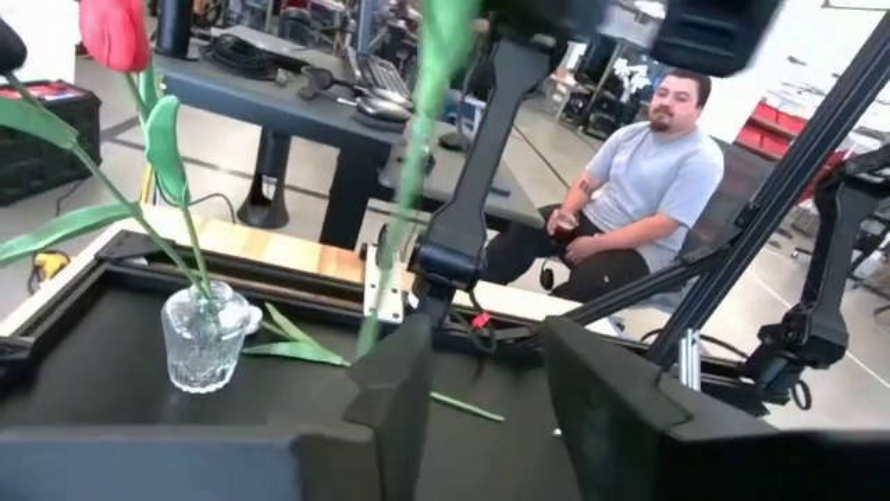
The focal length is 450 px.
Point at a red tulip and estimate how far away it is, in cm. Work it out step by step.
Pixel: (113, 25)
Opposite edges: (82, 36), (146, 36)
Apparent size = 146 - 82 = 64 px
Physical size ≈ 3.1 cm
Distance = focal length · physical size / apparent size = 450 · 3.1 / 64 = 21.8 cm
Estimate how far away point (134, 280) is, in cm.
48.5
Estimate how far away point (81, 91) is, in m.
1.860
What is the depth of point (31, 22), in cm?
193.1
